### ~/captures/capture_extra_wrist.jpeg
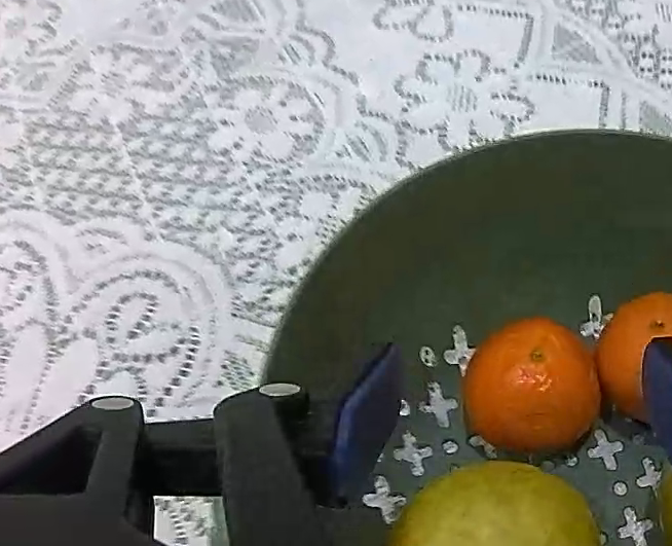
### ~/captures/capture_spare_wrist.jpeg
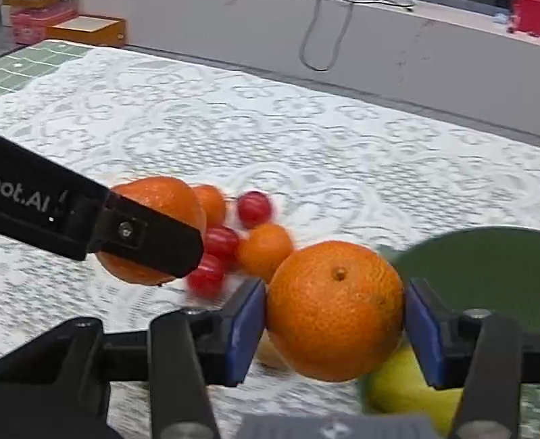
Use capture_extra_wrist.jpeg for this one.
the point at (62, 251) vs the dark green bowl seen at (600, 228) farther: The point at (62, 251)
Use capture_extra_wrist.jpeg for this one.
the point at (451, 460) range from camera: 0.264 metres
